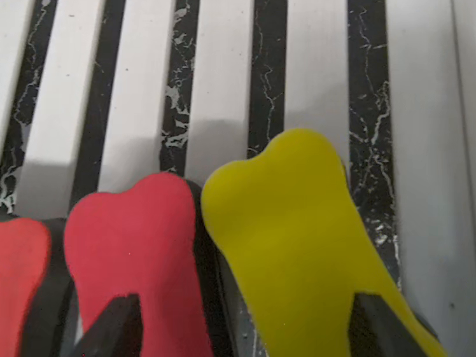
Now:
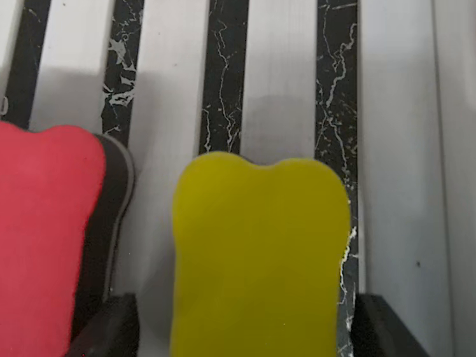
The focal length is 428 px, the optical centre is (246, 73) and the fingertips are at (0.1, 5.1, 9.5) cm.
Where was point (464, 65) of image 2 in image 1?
out of view
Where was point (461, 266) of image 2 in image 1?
out of view
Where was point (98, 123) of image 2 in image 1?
[157, 165]
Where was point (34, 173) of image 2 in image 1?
[137, 227]
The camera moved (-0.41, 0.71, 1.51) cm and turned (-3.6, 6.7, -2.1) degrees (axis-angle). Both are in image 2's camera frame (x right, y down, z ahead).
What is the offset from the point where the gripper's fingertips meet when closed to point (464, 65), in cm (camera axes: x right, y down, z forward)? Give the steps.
Match in image 1: out of view, so can't triangulate
Depth by eye ≈ 10.1 cm
Right of the camera = (x − centre x) × depth / focal length = (464 − 246) × 10.1 / 428 = 5.1 cm
Down from the camera = (y − centre y) × depth / focal length = (65 − 73) × 10.1 / 428 = -0.2 cm
From the fingertips = (right, down, depth) − fingertips = (5.1, -0.2, 10.1) − (0.1, 5.1, 9.5) = (5.0, -5.3, 0.6) cm
Between the fingers? no
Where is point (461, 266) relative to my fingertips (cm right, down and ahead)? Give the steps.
Match in image 1: out of view, so can't triangulate
Depth by eye ≈ 9.7 cm
Right of the camera ≈ 4.9 cm
Down from the camera ≈ 4.1 cm
From the fingertips = (right, down, depth) − fingertips = (4.9, 4.1, 9.7) − (0.1, 5.1, 9.5) = (4.8, -1.0, 0.2) cm
Between the fingers? maybe
